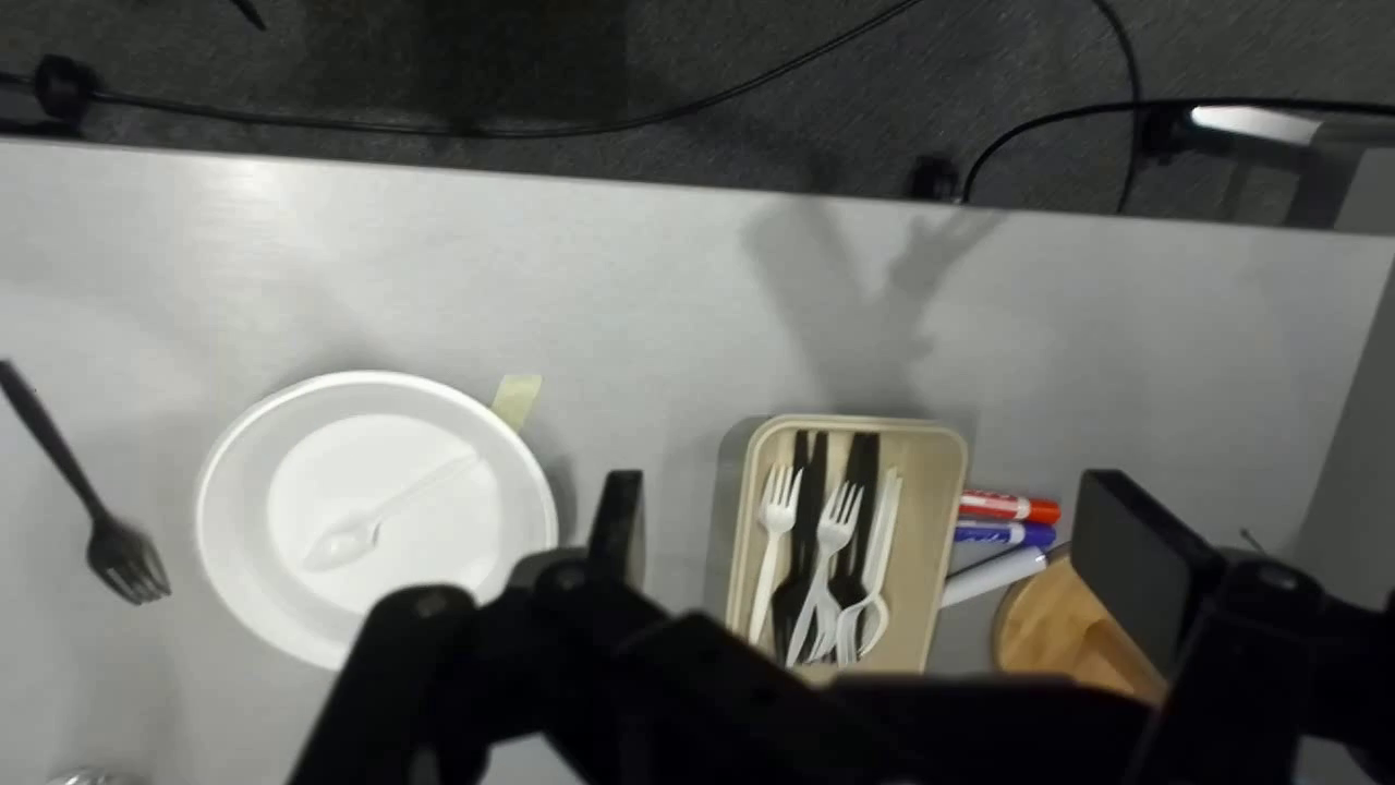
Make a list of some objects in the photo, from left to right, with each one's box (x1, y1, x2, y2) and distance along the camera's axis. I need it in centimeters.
1. black plastic fork: [0, 361, 171, 605]; 51.1 cm
2. white plate: [195, 372, 558, 668]; 51.5 cm
3. white plastic spoon: [301, 457, 474, 571]; 53.6 cm
4. yellow tape piece: [490, 375, 543, 432]; 52.4 cm
5. beige tray: [725, 415, 968, 683]; 55.2 cm
6. white plastic fork: [749, 466, 802, 645]; 55.6 cm
7. white plastic fork: [786, 482, 862, 667]; 55.7 cm
8. blue marker: [954, 520, 1056, 548]; 59.7 cm
9. red marker: [959, 490, 1060, 524]; 57.9 cm
10. round wooden object: [992, 548, 1166, 704]; 62.8 cm

